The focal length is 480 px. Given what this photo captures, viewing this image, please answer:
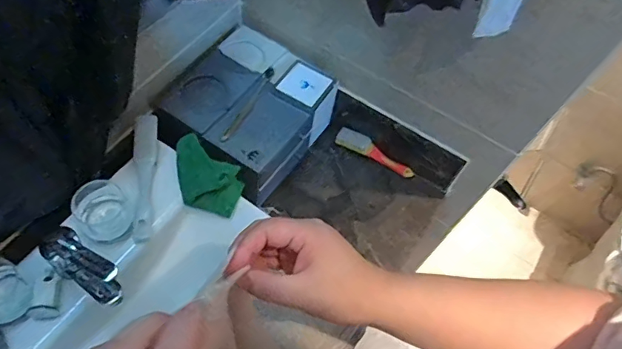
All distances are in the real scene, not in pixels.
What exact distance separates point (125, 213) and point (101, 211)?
33mm

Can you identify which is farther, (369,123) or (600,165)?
(600,165)

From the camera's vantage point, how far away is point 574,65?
26.02 inches

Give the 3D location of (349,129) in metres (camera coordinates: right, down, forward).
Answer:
(0.076, -0.092, 0.963)

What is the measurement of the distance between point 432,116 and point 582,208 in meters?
1.105

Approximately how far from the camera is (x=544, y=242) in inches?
68.76

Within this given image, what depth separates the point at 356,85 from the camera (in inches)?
35.26

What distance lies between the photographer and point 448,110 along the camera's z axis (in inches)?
32.32

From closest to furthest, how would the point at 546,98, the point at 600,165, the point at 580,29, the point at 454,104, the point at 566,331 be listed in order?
the point at 566,331, the point at 580,29, the point at 546,98, the point at 454,104, the point at 600,165

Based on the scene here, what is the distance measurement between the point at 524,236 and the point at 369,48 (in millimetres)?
1201

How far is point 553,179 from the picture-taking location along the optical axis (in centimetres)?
163.2

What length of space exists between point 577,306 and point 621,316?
0.109 ft

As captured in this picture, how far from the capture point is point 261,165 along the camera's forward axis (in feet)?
2.601

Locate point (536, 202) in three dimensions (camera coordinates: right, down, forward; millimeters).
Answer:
(804, 98, 1763)

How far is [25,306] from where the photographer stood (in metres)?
0.599

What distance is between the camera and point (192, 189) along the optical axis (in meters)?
0.734

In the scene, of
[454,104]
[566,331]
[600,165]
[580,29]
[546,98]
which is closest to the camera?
[566,331]

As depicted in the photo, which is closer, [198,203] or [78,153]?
[78,153]

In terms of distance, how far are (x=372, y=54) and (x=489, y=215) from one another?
43.46 inches

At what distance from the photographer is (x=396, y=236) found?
0.905 meters

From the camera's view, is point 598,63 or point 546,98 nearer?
point 598,63

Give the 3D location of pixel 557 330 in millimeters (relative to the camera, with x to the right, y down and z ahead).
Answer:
(187, 119, 377)

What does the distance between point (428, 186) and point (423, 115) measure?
162mm
